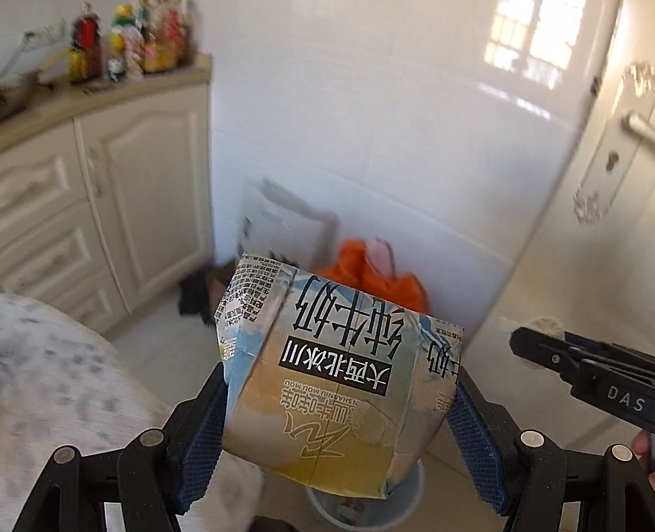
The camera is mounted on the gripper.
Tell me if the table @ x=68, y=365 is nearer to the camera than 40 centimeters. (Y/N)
Y
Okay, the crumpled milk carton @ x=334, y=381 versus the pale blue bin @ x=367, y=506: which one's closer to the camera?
The crumpled milk carton
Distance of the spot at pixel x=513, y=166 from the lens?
54.8 centimeters
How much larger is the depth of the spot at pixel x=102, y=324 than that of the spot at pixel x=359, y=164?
17.9 centimeters
